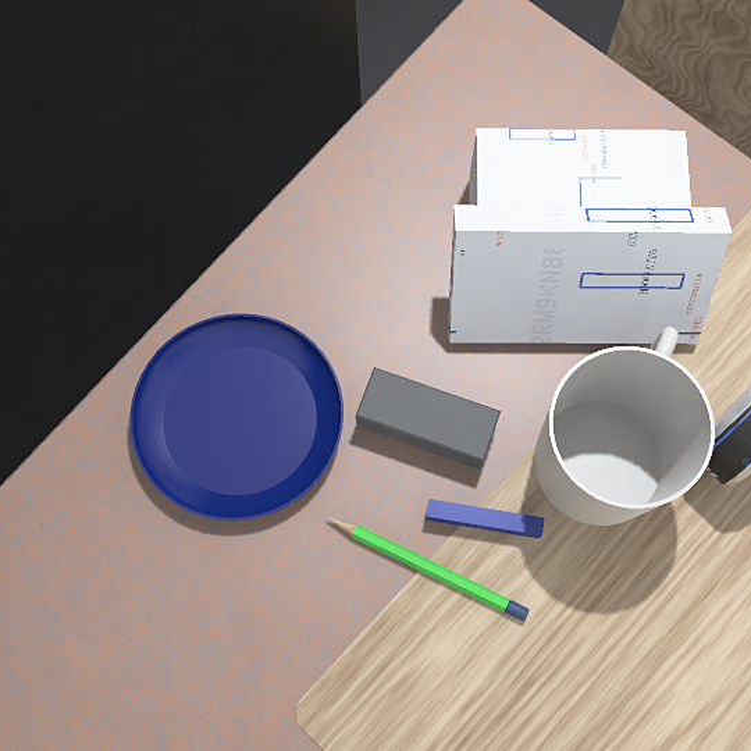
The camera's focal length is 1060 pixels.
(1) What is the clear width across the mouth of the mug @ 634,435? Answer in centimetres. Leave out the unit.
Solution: 9.2
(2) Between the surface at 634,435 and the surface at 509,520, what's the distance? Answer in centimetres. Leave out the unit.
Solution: 10.6
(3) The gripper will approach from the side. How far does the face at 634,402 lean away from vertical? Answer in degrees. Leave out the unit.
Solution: 3
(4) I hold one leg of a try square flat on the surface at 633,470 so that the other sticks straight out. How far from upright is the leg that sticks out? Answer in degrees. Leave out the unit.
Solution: 0
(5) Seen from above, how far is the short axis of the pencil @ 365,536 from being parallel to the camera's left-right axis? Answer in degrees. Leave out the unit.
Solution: 60
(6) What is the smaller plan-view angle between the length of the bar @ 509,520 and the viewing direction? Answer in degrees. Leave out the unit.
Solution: 77
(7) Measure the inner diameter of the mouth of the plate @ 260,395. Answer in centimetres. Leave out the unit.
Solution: 13.7
